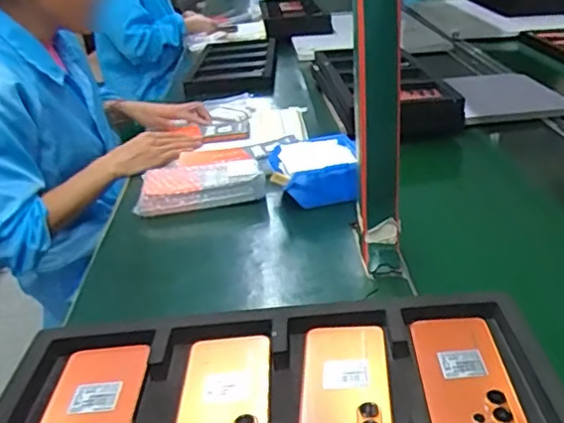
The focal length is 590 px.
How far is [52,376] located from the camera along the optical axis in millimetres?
587

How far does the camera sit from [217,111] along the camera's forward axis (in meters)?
1.295

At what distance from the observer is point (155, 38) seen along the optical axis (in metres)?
2.044

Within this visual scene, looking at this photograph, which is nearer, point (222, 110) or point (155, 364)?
point (155, 364)

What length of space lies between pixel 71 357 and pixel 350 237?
35.8 centimetres

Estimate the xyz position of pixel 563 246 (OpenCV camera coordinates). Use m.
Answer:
(0.606, 0.076, 1.210)

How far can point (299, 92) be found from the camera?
1453 mm

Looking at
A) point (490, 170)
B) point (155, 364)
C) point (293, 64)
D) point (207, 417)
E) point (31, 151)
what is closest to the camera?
point (207, 417)

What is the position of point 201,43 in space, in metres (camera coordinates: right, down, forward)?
(-0.271, -0.580, 2.101)

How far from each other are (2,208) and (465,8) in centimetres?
186.0

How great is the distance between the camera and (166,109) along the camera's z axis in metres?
1.204

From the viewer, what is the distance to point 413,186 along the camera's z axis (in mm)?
1165

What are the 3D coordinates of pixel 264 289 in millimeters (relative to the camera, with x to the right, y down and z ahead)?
(-18, 92, 701)

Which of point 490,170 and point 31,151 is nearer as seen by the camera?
point 31,151

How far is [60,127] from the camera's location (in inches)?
40.24

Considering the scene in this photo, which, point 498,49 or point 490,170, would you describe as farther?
point 498,49

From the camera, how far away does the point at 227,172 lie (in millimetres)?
924

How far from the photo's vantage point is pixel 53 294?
1.119m

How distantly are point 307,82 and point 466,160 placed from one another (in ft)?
1.624

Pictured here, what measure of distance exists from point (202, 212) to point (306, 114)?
0.488 meters

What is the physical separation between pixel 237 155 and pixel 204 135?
182 mm

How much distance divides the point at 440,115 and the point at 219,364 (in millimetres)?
683

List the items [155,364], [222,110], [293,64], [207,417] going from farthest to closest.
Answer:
[293,64], [222,110], [155,364], [207,417]
